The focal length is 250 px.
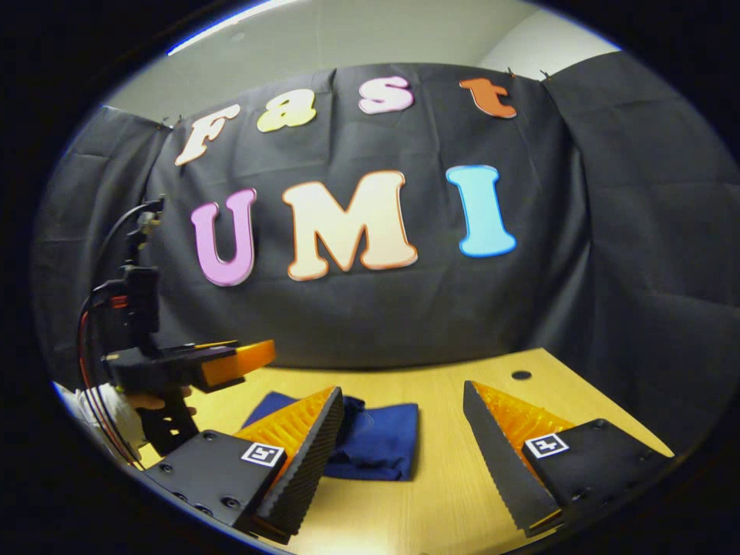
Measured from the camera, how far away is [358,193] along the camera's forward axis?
660mm

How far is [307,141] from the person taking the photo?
67.9cm

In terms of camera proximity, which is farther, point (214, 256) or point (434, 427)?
point (214, 256)

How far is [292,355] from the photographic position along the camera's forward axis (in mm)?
735

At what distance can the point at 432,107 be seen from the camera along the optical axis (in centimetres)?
62.3

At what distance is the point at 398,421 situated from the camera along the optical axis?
39.1 centimetres

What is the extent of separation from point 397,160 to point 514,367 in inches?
29.18

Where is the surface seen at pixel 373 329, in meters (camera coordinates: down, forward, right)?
(0.165, 0.675, 0.008)

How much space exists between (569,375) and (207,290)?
112.0 cm

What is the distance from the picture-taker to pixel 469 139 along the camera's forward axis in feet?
2.025

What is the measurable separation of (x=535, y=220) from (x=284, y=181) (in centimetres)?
77.6

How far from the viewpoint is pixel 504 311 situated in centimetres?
62.4

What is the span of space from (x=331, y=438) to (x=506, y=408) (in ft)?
0.309

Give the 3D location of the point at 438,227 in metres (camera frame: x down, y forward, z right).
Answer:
(-0.153, 0.634, 0.181)

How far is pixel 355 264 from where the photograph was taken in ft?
2.179

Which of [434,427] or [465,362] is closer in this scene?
[434,427]

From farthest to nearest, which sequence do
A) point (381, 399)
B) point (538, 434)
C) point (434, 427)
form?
point (381, 399)
point (434, 427)
point (538, 434)

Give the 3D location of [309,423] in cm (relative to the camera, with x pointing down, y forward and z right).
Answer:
(7.9, 9.7, -3.2)

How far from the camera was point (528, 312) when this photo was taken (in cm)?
61.7

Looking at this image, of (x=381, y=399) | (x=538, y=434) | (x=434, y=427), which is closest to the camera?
(x=538, y=434)

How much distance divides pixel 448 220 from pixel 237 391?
854mm

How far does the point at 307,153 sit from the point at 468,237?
0.577m

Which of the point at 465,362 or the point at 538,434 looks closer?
the point at 538,434
